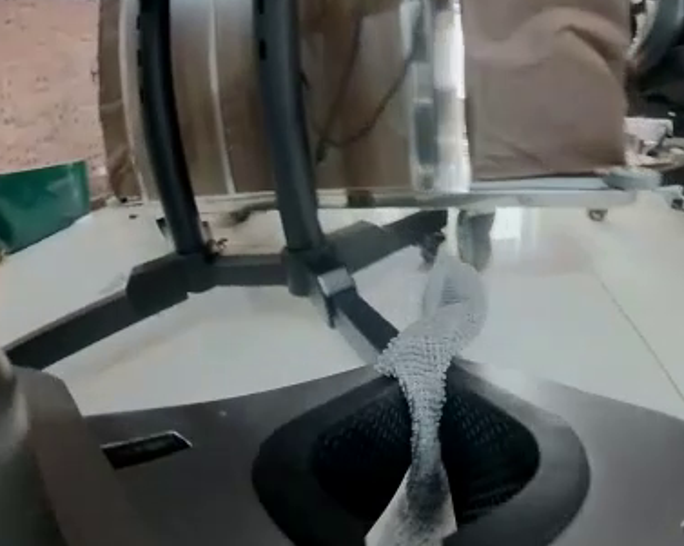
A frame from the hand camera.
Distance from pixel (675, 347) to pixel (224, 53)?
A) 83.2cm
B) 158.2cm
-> A)
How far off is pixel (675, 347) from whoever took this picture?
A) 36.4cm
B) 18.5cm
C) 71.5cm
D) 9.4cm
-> B)
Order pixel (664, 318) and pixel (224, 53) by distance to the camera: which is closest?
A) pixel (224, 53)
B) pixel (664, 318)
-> B)
